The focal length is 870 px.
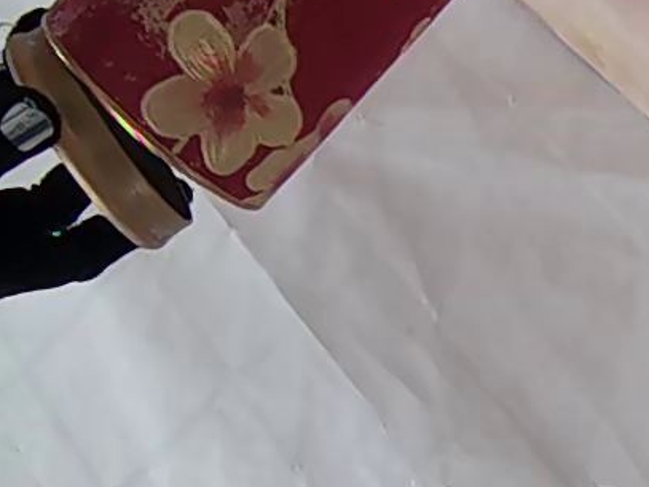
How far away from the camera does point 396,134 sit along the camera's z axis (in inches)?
21.99

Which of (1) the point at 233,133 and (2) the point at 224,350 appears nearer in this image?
(1) the point at 233,133

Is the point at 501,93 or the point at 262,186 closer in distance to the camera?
the point at 262,186

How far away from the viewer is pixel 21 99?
1.023 ft

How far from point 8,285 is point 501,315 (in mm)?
271

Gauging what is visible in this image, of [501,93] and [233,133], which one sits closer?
[233,133]

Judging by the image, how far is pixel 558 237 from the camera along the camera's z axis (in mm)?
509

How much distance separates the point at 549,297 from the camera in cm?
50.1

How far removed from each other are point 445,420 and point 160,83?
0.285 m

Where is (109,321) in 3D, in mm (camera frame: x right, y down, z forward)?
(-139, 54, 593)

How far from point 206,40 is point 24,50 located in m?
0.070

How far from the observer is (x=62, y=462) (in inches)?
22.88

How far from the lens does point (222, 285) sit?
568 millimetres

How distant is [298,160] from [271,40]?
0.129 feet

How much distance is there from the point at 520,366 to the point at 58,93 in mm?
298

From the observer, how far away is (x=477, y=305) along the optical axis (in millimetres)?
511

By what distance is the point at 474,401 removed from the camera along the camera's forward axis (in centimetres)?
49.6

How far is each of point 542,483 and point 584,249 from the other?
0.454 feet

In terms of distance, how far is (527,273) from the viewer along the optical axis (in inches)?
20.03

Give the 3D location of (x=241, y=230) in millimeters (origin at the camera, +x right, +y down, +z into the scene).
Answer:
(-50, -6, 574)

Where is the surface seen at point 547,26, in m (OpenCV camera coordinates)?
(0.139, -0.131, 0.547)
